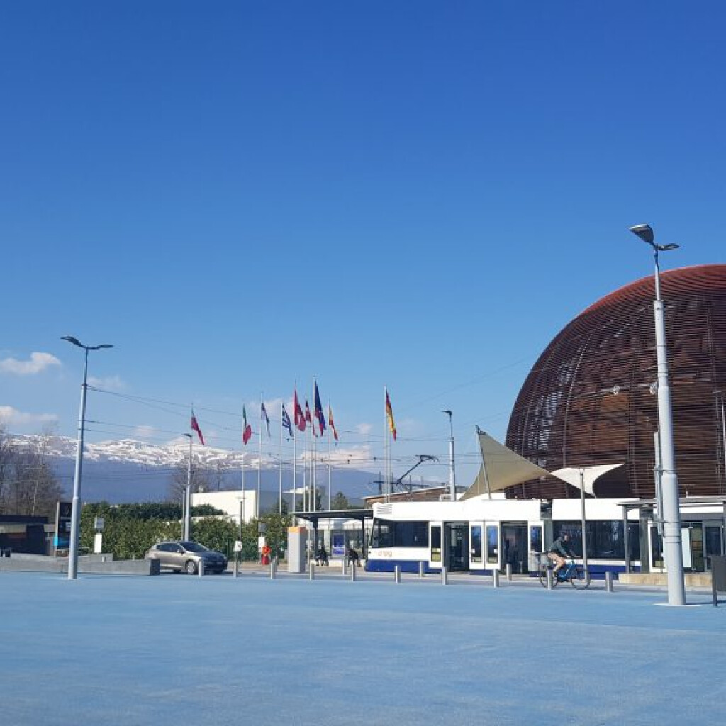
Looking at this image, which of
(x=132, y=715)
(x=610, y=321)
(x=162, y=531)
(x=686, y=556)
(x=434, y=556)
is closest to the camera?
(x=132, y=715)

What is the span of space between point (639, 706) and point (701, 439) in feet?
123

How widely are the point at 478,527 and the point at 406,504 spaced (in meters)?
3.58

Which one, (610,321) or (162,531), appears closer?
(610,321)

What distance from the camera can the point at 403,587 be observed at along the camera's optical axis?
94.1 ft

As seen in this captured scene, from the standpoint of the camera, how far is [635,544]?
37.5m

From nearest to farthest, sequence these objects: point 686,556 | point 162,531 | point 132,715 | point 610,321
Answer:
point 132,715 → point 686,556 → point 610,321 → point 162,531

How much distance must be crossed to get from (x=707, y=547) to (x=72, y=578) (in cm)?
2424

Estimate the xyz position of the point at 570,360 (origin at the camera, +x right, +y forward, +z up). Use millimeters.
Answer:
(11289, 50031, 135)

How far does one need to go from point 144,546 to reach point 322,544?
47.1 feet

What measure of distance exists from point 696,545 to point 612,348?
1381 cm

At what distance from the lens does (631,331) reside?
4738cm

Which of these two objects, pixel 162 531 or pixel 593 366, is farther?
pixel 162 531

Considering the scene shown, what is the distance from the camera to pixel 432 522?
136ft

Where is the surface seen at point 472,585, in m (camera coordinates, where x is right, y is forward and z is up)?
(3.61, 30.28, -7.32)

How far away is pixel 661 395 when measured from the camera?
848 inches

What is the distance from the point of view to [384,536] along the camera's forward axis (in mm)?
43344

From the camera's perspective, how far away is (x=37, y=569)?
144 ft

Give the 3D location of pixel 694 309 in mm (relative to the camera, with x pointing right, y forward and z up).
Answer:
(16511, 45781, 2666)

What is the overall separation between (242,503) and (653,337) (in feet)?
92.1

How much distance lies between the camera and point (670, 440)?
21188mm

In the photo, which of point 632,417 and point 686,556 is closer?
point 686,556

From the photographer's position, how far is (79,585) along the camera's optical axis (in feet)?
95.7
